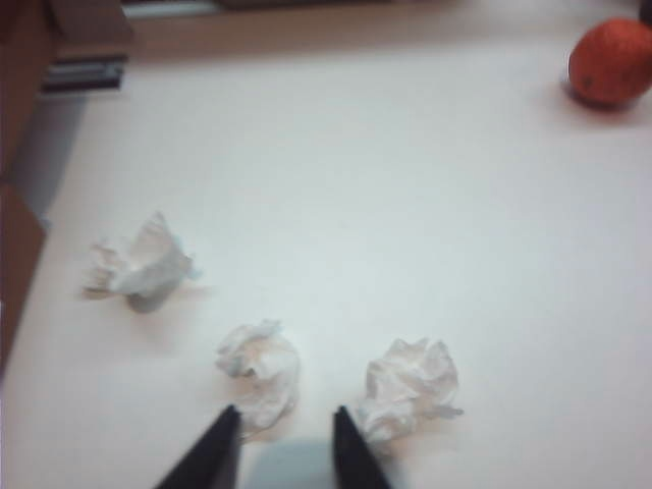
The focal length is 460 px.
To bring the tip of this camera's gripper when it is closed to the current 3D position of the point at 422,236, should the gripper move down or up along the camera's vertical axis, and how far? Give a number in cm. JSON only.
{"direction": "up", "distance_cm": 4.2}

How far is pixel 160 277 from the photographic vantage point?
31.8 cm

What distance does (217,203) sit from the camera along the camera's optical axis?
386 mm

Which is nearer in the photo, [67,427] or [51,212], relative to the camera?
[67,427]

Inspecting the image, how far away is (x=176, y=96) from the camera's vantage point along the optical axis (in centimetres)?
46.8

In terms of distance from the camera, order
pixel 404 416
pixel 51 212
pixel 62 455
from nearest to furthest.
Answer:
pixel 404 416 → pixel 62 455 → pixel 51 212

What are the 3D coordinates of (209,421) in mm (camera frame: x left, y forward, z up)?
(75, 284, -109)

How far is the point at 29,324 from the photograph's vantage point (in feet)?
1.057

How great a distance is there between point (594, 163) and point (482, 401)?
251 mm

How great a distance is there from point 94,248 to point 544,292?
327mm

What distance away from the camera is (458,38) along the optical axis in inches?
20.83

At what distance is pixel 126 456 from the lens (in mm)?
272

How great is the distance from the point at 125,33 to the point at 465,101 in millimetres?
385

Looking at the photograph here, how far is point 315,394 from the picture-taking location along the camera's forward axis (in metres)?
0.293

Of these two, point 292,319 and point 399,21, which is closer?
point 292,319

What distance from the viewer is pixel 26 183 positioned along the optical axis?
40.0 centimetres

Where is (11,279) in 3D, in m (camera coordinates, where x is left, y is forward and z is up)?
(0.217, 0.315, -0.025)

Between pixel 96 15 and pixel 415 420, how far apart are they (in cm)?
52.3

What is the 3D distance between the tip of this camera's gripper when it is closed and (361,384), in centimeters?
21.0

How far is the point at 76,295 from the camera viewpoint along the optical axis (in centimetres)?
33.5

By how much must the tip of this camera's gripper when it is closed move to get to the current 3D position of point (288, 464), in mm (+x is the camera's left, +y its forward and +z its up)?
(16, 174, -91)

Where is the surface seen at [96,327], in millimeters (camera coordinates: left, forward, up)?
(162, 320, -58)

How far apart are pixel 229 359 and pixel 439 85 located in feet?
1.146

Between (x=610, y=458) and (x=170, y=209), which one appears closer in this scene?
(x=610, y=458)

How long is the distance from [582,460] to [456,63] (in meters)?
0.394

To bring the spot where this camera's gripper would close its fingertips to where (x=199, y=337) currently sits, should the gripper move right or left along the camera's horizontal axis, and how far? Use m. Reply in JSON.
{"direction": "left", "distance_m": 0.081}

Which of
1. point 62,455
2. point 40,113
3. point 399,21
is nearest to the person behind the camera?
point 62,455
